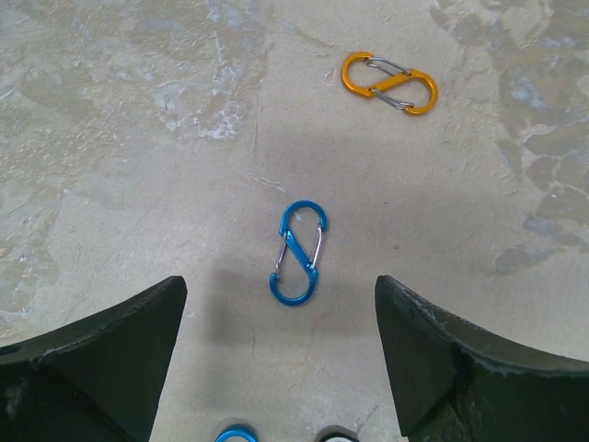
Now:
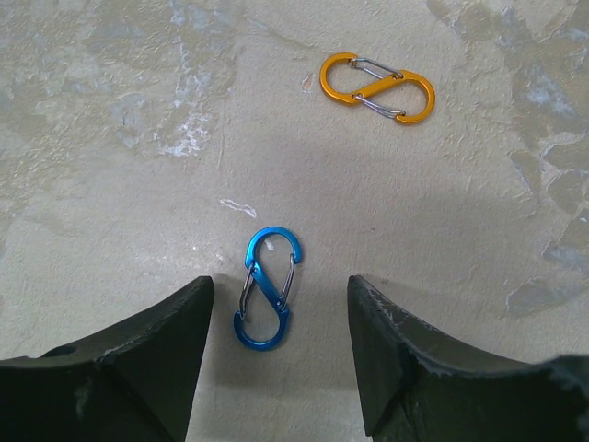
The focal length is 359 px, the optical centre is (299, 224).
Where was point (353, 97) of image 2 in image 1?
[370, 90]
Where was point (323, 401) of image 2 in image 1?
[345, 348]
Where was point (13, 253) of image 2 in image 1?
[65, 225]
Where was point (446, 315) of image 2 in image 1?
[446, 274]
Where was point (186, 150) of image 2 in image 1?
[223, 133]
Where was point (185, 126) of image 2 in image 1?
[222, 112]
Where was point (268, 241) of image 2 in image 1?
[297, 213]
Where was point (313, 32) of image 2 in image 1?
[334, 33]
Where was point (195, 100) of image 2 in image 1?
[231, 90]
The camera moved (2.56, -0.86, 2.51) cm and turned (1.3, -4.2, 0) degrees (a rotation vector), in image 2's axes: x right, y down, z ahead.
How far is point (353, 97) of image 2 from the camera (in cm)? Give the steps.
Match in image 1: (370, 90)
Lens distortion: small
Corrected for the turn = (370, 90) rotated by (-1.3, 4.2, 0) degrees = (397, 97)
Parallax in x = 397 - 353 = 44 px
Pixels from centre = 397 - 299 = 98 px
Depth = (focal length · move right - pixels from centre · move ahead) / parallax = (359 · 2.56 - 98 · 2.51) / 44 = (919.04 - 245.98) / 44 = 673.06 / 44 = 15.3 cm
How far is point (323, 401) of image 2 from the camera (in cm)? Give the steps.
Match in image 1: (345, 348)
Lens distortion: small
Corrected for the turn = (345, 348) rotated by (-1.3, 4.2, 0) degrees = (373, 359)
Parallax in x = 373 - 323 = 50 px
Pixels from centre = 373 - 299 = 74 px
Depth = (focal length · move right - pixels from centre · move ahead) / parallax = (359 · 2.56 - 74 · 2.51) / 50 = (919.04 - 185.74) / 50 = 733.3 / 50 = 14.7 cm
